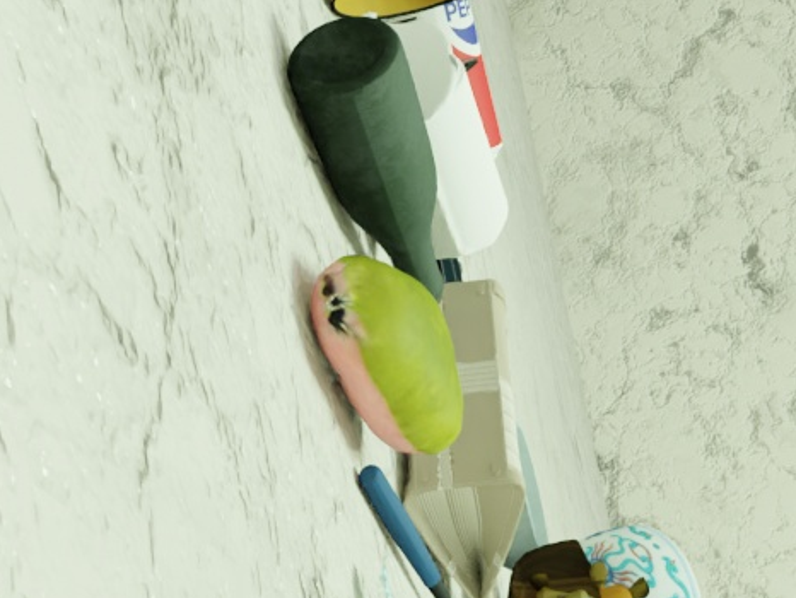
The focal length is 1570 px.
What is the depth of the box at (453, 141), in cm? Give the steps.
Edge pixels: (430, 10), (479, 253)
Actual span ≈ 13.3 cm
Span in pixels = √((479 - 430)² + (253 - 10)²) = 248 px
Distance from the camera = focal length · actual span / span in pixels = 1570 · 13.3 / 248 = 84.2 cm
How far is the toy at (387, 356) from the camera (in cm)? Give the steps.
Edge pixels: (346, 255), (444, 451)
Actual span ≈ 9.6 cm
Span in pixels = √((444 - 346)² + (451 - 255)²) = 219 px
Distance from the camera = focal length · actual span / span in pixels = 1570 · 9.6 / 219 = 68.8 cm
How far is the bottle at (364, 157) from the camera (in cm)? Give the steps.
Edge pixels: (341, 18), (434, 298)
Actual span ≈ 14.8 cm
Span in pixels = √((434 - 341)² + (298 - 18)²) = 295 px
Distance from the camera = focal length · actual span / span in pixels = 1570 · 14.8 / 295 = 78.8 cm
